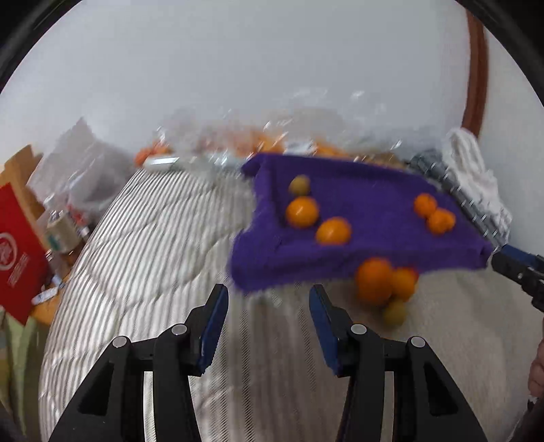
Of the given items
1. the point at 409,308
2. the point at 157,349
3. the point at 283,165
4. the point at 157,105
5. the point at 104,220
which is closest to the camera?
the point at 157,349

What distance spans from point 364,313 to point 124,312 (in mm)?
214

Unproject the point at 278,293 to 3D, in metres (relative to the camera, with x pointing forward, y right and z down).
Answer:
(0.177, 0.008, 0.050)

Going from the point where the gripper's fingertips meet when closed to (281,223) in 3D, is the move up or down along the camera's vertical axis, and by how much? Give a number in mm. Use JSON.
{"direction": "up", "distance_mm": 46}

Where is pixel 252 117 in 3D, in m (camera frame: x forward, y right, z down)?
(0.389, -0.035, -0.250)

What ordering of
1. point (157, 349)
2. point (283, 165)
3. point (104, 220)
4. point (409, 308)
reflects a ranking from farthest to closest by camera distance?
point (283, 165) → point (104, 220) → point (409, 308) → point (157, 349)

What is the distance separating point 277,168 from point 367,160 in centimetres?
21.6

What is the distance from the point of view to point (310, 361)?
0.132m

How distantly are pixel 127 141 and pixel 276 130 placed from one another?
37.2 cm

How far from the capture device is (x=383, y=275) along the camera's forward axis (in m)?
0.151

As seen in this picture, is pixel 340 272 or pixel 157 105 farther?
pixel 157 105

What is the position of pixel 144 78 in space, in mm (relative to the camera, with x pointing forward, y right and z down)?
(306, -280, -354)

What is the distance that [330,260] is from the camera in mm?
170

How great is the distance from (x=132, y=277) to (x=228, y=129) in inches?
11.12

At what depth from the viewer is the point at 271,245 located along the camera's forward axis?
0.531 ft

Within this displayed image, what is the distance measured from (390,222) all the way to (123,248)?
1.128 ft

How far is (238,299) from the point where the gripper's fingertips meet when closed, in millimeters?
50

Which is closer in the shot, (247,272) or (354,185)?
(247,272)

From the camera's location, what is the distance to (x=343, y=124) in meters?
0.380

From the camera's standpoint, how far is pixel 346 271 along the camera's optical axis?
18.0cm

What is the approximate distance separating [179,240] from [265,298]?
114 millimetres

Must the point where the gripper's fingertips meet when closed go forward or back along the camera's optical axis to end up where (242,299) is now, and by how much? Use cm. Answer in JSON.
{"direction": "forward", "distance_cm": 3.9}

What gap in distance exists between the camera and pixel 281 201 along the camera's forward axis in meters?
0.259

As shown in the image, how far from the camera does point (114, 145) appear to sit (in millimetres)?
394

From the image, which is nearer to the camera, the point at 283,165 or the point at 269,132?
the point at 283,165

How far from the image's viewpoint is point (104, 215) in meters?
0.241

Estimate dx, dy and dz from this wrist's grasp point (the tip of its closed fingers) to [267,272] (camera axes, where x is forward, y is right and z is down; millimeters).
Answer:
(35, -1, -5)
